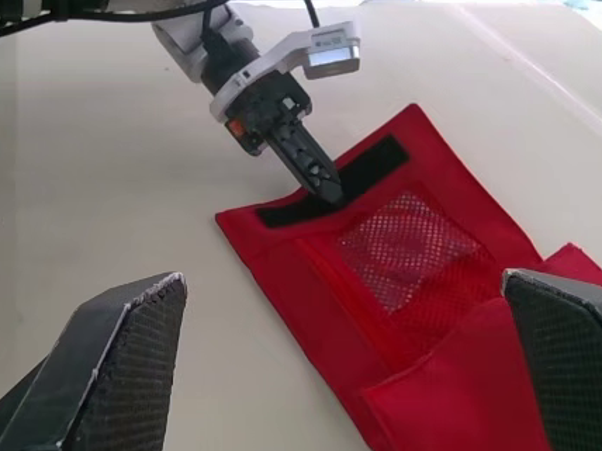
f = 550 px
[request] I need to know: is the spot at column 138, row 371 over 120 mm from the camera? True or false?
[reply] false
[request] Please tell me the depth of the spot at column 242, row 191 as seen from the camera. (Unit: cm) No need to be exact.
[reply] 42 cm
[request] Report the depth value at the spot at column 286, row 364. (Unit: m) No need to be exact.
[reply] 0.31 m
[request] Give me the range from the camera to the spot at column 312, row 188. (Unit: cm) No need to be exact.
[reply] 40 cm
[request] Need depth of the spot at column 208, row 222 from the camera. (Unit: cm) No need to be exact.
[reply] 39 cm
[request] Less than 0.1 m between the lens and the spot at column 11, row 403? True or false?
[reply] true
